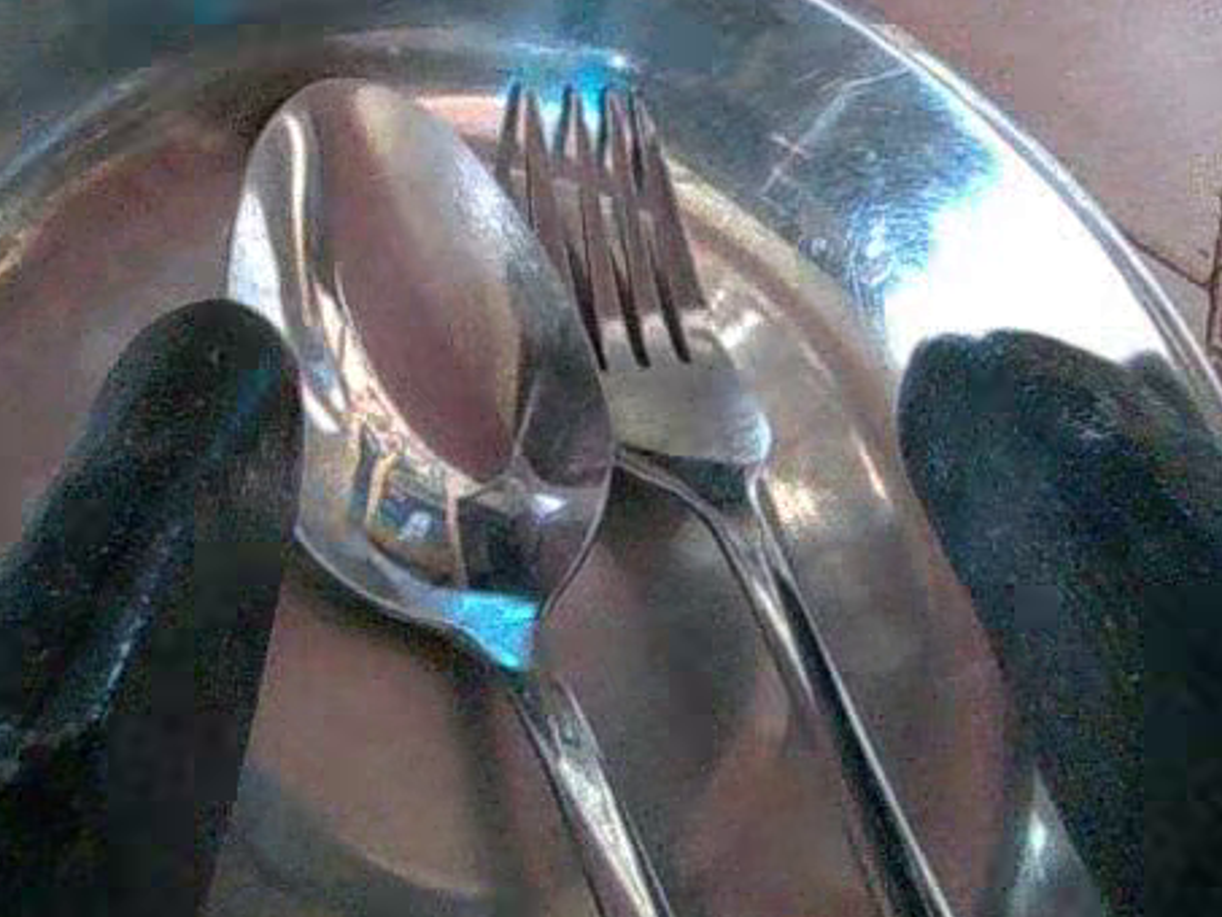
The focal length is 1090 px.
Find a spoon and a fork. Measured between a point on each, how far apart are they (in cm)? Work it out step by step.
Spoon: at (459, 422), depth ≈ 12.0 cm
Fork: at (686, 419), depth ≈ 13.9 cm
Offset across the image ≈ 2.7 cm
Depth offset = 13.9 - 12.0 = 1.9 cm
Distance = √(offset across the image² + depth offset²) = √(2.7² + 1.9²) = 3.3 cm
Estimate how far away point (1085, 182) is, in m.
0.200
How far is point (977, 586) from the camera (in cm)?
9.0
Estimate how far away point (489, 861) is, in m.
0.109
